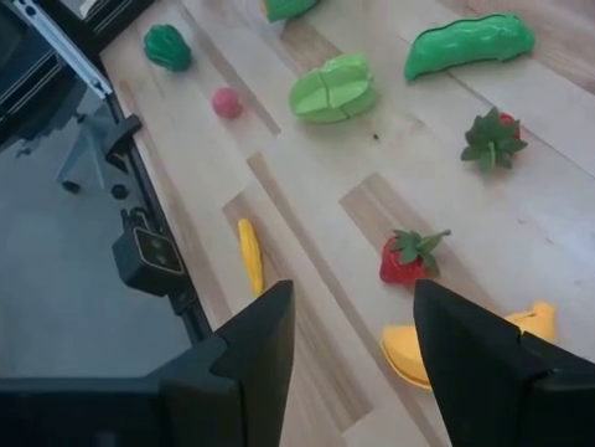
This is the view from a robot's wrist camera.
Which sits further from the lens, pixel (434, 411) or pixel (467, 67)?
pixel (467, 67)
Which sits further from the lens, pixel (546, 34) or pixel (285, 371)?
pixel (546, 34)
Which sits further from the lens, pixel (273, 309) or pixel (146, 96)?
pixel (146, 96)
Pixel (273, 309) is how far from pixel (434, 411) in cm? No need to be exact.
19 centimetres
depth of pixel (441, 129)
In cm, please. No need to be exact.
30 centimetres
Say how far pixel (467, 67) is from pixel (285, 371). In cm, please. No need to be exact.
30 centimetres
